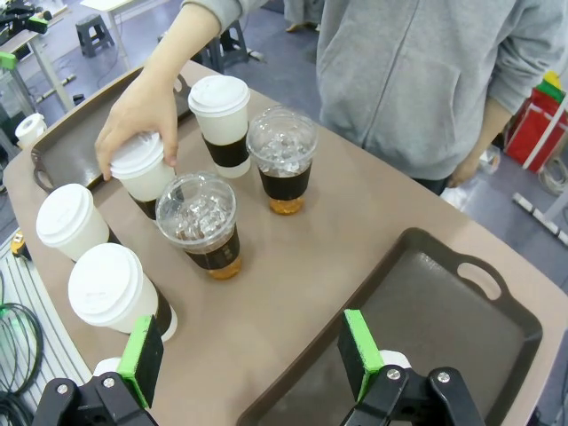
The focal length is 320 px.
In camera coordinates, the surface at (x=438, y=56) has a depth of 42 centimetres.
Comparing how far the surface at (x=248, y=42) and the surface at (x=168, y=383) are from the camera, the nearer is the surface at (x=168, y=383).
From the lens, the surface at (x=299, y=69) is about 229 centimetres away.
